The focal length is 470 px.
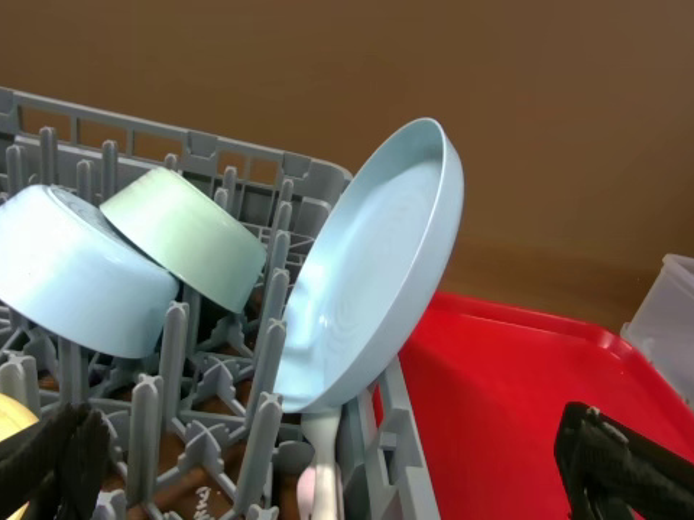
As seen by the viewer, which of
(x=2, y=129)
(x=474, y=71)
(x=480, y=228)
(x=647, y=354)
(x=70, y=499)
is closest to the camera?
(x=70, y=499)

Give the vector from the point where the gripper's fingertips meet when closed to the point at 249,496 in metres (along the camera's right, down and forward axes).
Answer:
(-0.044, 0.081, 0.131)

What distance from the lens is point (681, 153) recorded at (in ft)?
2.130

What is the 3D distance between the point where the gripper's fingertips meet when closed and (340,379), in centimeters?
11.2

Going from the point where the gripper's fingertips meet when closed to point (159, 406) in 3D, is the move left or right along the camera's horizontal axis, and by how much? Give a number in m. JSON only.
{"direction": "left", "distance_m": 0.076}

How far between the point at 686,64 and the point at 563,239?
0.260 metres

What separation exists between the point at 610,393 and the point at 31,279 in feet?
1.521

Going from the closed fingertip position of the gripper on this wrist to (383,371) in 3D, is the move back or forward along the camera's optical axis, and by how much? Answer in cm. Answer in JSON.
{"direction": "forward", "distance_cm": 13.6}

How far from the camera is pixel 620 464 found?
2.97 inches

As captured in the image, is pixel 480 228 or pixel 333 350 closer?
pixel 333 350

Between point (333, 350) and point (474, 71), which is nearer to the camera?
point (333, 350)

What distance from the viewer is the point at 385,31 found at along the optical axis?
1.733 feet

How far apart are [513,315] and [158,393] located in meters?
0.389

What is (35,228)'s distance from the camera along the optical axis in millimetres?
220

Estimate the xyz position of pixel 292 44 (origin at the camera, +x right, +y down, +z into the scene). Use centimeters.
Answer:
(-6.1, -24.3, 52.5)

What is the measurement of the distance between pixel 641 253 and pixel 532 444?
511 millimetres

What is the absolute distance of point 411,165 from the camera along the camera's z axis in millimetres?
304

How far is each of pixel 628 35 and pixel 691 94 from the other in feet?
0.426

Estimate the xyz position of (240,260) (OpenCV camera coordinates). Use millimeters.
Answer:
(-68, 0, 298)

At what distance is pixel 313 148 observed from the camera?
23.20 inches

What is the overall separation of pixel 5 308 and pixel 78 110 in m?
0.210

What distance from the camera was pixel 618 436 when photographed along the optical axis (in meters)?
0.077

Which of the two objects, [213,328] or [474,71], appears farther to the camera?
[474,71]

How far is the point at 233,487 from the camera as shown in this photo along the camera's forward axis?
0.798 feet

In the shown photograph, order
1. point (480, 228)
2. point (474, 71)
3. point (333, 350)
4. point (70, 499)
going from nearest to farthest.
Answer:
point (70, 499) → point (333, 350) → point (474, 71) → point (480, 228)

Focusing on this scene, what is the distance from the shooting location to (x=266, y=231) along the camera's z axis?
491mm

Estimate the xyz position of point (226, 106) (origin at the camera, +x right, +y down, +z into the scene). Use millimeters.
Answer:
(-144, -183, 553)
